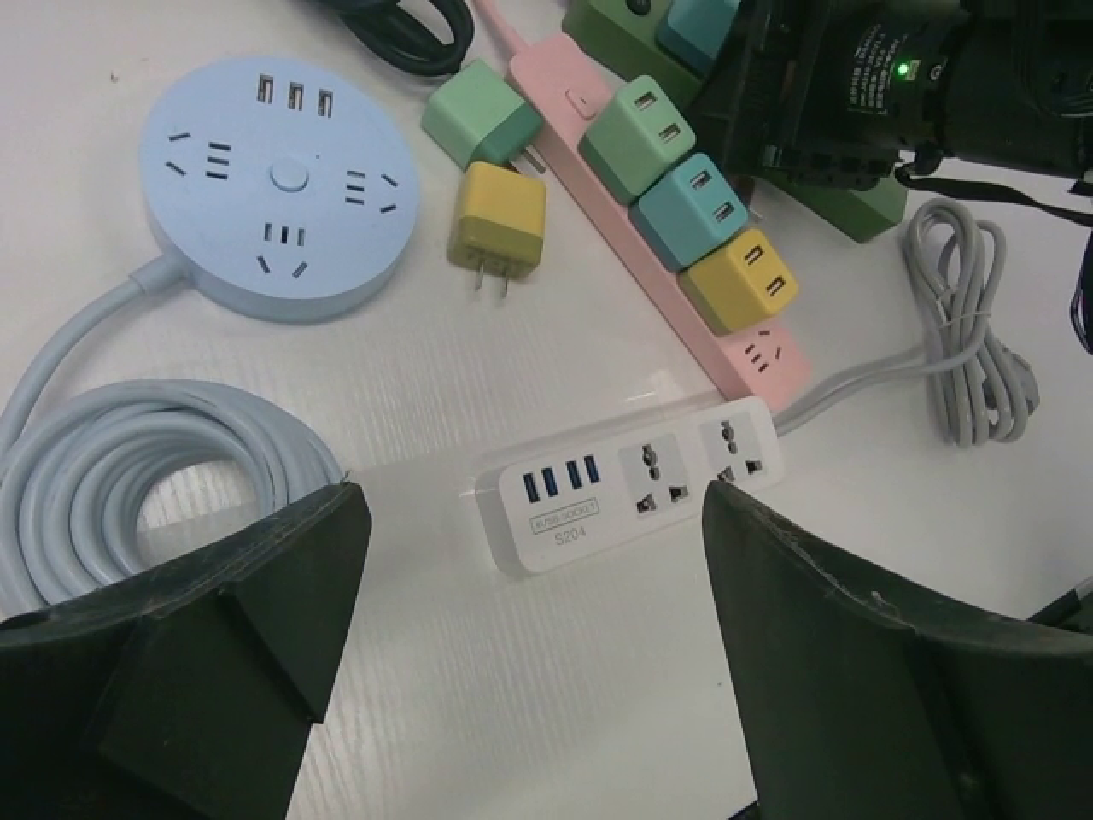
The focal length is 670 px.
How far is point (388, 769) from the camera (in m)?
0.274
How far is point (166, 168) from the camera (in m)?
0.253
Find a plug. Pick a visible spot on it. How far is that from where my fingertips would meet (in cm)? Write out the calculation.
Where the fingertips would meet: pixel (533, 489), depth ≈ 15.0 cm
Plug: pixel (689, 214), depth ≈ 31.3 cm
Ahead = object depth − fingertip depth = 31.3 − 15.0 = 16.3 cm
Right of the fingertips ≈ 6.8 cm
Down from the fingertips ≈ -11.1 cm
Total distance = √(ahead² + right² + down²) = √(16.3² + 6.8² + (-11.1)²) = 20.9 cm
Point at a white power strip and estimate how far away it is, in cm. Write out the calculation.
Pixel: (555, 508)
Edges: (615, 436), (647, 531)
Size in pixels = √((647 − 615)² + (531 − 436)²) = 100 px
Physical size ≈ 4.6 cm
Depth = focal length × physical size ÷ size in pixels = 670 × 4.6 ÷ 100 = 30.8 cm
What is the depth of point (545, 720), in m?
0.304
